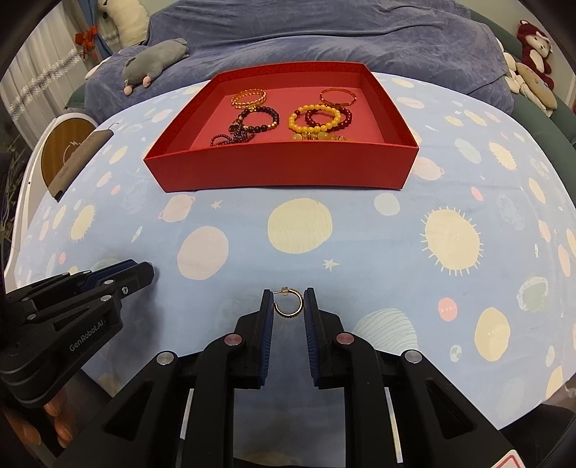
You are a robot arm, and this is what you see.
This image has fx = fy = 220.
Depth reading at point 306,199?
18.9 cm
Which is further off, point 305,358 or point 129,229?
Point 129,229
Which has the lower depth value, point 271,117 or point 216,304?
Point 216,304
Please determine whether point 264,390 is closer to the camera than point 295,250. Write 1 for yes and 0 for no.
1
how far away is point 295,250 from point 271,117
19.4 cm
